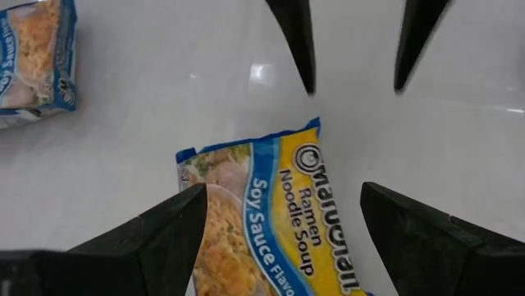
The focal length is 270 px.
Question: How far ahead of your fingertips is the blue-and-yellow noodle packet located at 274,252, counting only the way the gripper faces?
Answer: Approximately 41mm.

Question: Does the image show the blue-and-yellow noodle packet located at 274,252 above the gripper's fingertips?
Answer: No.

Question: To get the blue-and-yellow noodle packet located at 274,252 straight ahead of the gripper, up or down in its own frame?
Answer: Down.

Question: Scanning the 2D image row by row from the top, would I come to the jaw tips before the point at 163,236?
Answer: Yes.

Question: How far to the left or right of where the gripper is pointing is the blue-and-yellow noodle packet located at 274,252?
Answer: Left: 4mm.

